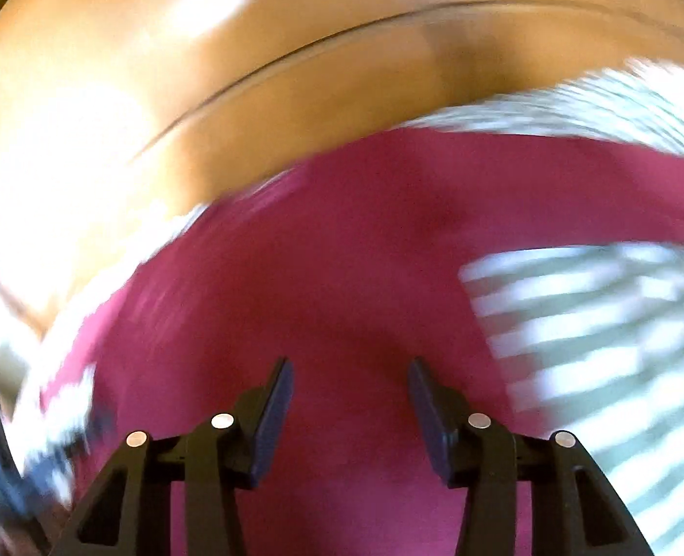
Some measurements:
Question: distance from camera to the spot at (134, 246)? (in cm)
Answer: Roughly 57.4 cm

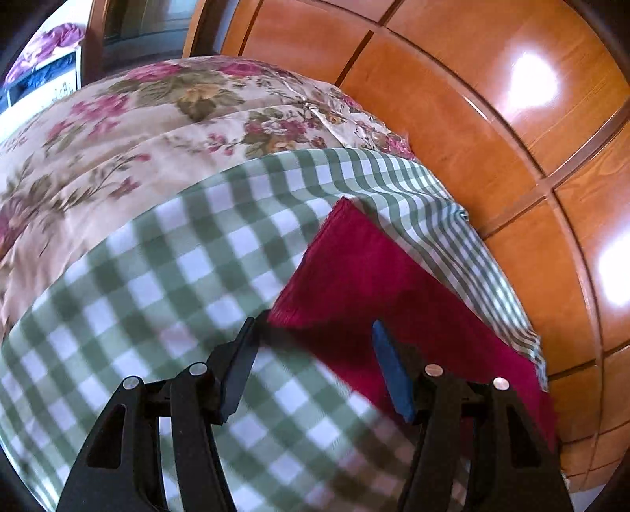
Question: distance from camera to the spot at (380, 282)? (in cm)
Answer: Roughly 16.5 cm

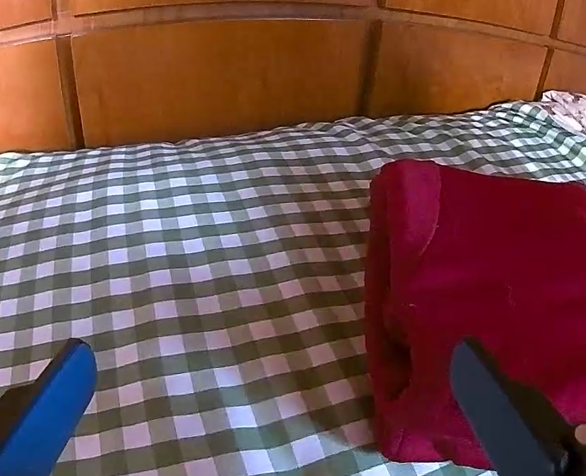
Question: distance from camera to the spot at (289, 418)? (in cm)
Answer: Roughly 22.1 cm

